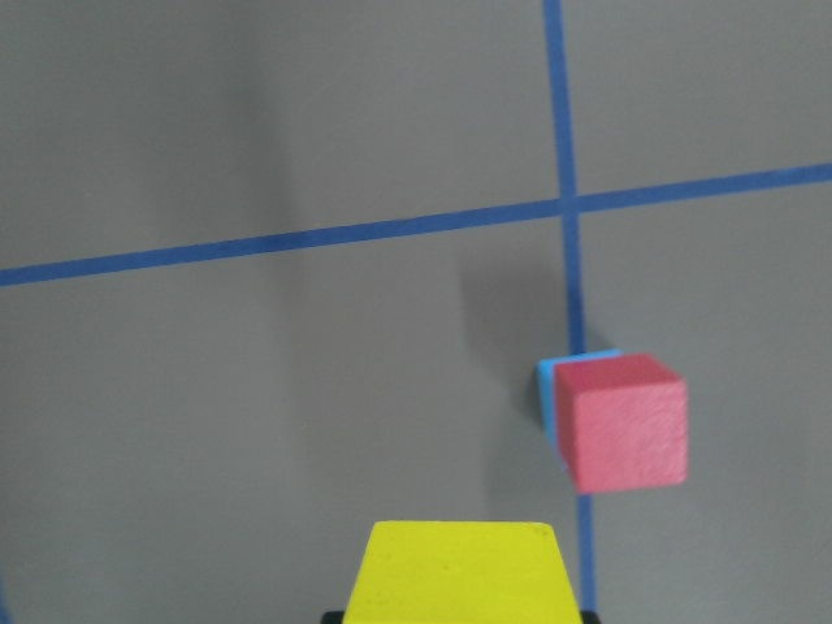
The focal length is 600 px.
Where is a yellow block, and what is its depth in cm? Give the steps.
Position in the image: (429, 572)
Edge pixels: (359, 572), (566, 572)
Size in the image = 566 − 359 = 207 px
Physical size ≈ 4.9 cm
Distance from the camera = focal length × physical size ÷ size in the image = 600 × 4.9 ÷ 207 = 14.2 cm
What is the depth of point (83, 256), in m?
0.338
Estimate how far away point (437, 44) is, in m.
0.315
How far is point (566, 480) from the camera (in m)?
0.364
